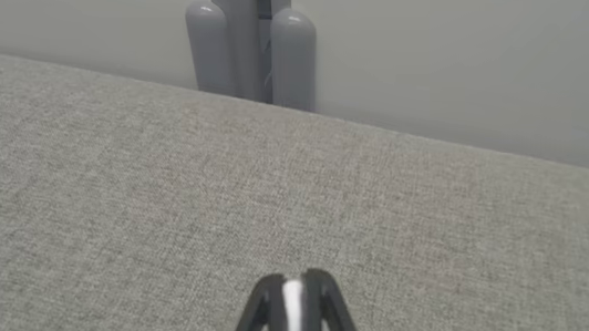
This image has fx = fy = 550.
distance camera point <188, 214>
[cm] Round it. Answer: About 17 cm.
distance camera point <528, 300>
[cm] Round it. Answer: About 15 cm.
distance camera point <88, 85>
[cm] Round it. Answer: About 23 cm.
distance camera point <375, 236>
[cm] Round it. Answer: About 16 cm.
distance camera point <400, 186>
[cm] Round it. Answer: About 18 cm.
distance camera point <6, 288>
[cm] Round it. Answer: About 15 cm.
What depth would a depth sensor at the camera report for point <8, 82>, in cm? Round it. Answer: About 23 cm.
